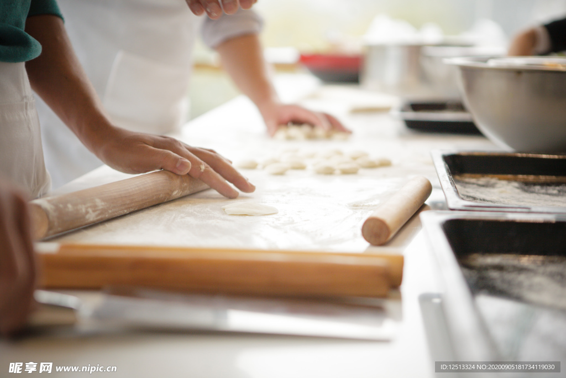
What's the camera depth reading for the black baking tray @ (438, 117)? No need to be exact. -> approx. 1.2 m
